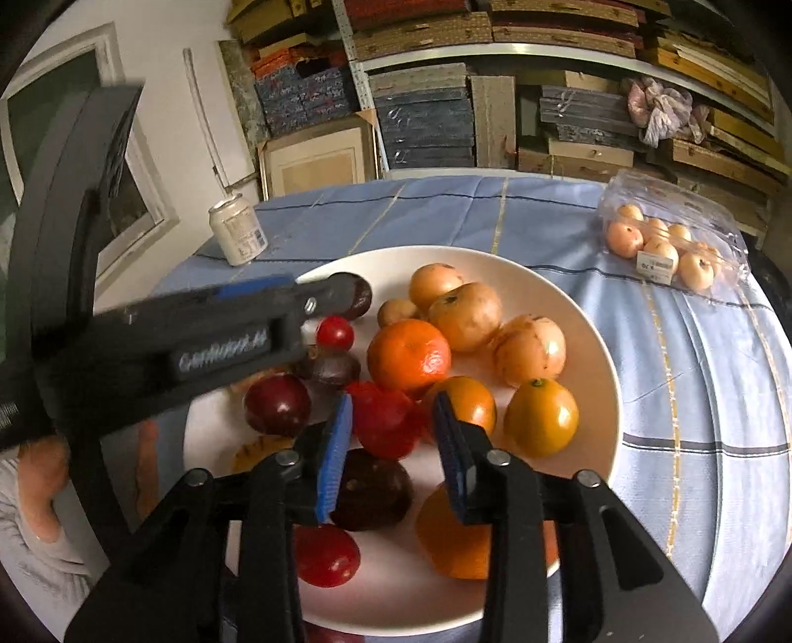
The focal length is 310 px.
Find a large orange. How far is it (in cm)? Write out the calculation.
Location: (408, 355)
Edges: (369, 345), (450, 366)
Size in pixels = sqrt((450 - 369)**2 + (366 - 345)**2) = 84 px
Real size ~ 4.6 cm
Distance = focal length * real size / size in pixels = 310 * 4.6 / 84 = 17.0 cm
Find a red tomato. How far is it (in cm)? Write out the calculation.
Location: (334, 333)
Edges: (317, 328), (354, 335)
Size in pixels = sqrt((354 - 317)**2 + (335 - 328)**2) = 38 px
Real size ~ 2.6 cm
Distance = focal length * real size / size in pixels = 310 * 2.6 / 38 = 21.2 cm
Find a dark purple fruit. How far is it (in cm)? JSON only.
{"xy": [375, 494], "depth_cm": 12.1}
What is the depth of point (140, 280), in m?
0.950
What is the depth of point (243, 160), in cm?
127.3
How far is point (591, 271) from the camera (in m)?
0.236
